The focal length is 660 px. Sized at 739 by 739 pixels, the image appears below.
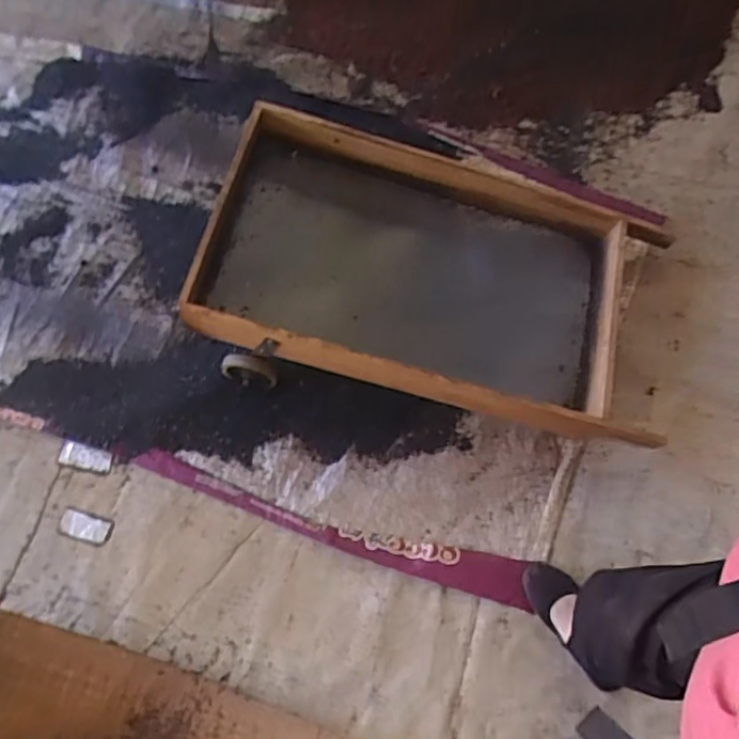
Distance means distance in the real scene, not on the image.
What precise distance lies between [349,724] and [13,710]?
587 millimetres

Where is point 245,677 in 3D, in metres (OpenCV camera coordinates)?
(-0.232, 0.573, 1.227)

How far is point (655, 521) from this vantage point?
1329 mm

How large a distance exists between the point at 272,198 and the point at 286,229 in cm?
7.4

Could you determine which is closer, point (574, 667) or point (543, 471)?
point (574, 667)

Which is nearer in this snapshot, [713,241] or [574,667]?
[574,667]

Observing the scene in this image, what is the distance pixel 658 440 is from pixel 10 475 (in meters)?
1.357

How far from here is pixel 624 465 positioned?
1381 millimetres

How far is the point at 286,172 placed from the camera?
57.87 inches

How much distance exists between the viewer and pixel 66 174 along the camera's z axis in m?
1.687

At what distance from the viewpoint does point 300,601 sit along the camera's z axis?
4.223 ft

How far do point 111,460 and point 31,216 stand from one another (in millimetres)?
688

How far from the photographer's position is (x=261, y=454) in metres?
1.392

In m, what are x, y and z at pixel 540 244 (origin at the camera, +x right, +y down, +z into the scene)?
(0.416, -0.305, 1.600)

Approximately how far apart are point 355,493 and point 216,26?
142.7 centimetres

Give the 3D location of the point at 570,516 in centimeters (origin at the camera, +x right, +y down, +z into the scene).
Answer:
(40.7, 29.7, 133.3)

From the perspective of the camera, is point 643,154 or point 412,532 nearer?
point 412,532

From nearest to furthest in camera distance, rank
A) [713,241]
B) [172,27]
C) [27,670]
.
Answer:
1. [27,670]
2. [713,241]
3. [172,27]

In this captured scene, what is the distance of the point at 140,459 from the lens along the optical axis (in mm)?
1390

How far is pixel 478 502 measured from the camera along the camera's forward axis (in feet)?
4.406

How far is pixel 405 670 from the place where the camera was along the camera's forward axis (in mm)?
1230

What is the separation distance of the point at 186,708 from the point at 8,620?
356 mm

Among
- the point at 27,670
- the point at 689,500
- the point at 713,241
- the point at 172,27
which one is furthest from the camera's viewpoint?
the point at 172,27
